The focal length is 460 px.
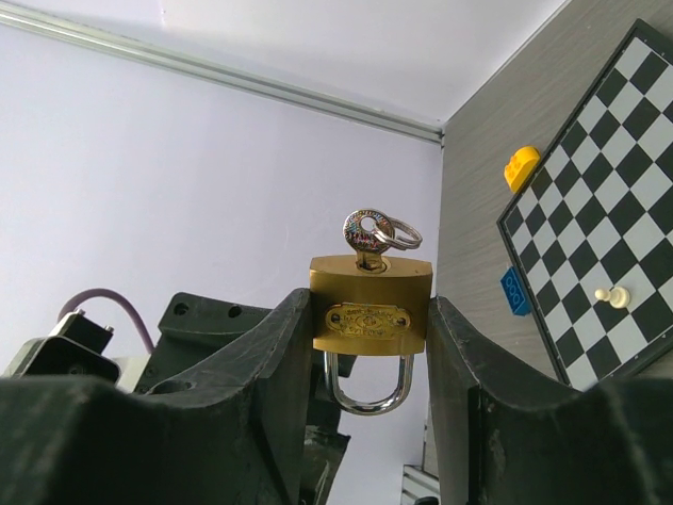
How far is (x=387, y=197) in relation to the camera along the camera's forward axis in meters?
1.016

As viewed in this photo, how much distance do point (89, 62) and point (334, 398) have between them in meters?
0.967

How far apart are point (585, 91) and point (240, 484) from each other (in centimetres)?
65.1

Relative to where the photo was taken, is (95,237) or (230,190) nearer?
(95,237)

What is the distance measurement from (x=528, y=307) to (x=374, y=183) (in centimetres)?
52.0

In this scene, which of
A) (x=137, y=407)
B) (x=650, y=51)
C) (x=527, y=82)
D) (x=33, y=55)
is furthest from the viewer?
(x=33, y=55)

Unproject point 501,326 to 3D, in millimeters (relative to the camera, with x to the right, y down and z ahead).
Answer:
(244, 110, 660)

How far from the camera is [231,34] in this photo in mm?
870

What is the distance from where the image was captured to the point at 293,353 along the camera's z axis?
0.334 ft

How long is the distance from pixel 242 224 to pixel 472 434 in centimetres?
87.7

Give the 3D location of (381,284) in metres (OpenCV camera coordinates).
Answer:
(0.013, 0.009, 0.132)

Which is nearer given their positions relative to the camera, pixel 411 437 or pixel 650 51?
pixel 650 51

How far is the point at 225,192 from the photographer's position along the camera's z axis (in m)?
0.924

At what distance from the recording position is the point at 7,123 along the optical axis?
0.851m

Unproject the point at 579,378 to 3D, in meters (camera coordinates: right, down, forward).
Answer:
(0.263, 0.137, 0.472)

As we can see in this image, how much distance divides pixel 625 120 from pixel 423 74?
0.487 metres

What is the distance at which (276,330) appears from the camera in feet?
0.359

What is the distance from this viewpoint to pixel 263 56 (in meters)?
0.916

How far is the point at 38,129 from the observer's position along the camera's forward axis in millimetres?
861

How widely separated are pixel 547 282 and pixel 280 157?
0.612 m

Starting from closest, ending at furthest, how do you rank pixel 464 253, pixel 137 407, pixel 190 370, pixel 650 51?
1. pixel 137 407
2. pixel 190 370
3. pixel 650 51
4. pixel 464 253

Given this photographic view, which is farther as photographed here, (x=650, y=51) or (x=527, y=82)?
(x=527, y=82)

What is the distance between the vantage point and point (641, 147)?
17.33 inches
